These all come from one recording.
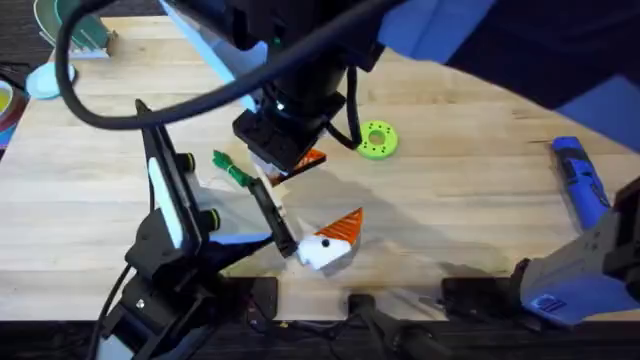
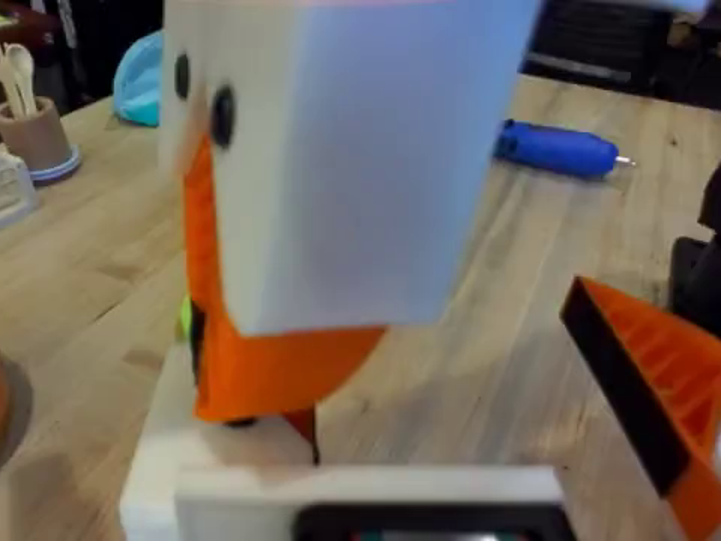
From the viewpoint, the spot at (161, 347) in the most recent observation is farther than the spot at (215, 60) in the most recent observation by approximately 279 millimetres.
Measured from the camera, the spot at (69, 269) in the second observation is 437 millimetres away.
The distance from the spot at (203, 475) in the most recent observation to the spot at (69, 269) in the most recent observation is 403 millimetres.
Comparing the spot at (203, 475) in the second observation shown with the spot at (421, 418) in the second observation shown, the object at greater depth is the spot at (421, 418) in the second observation shown.
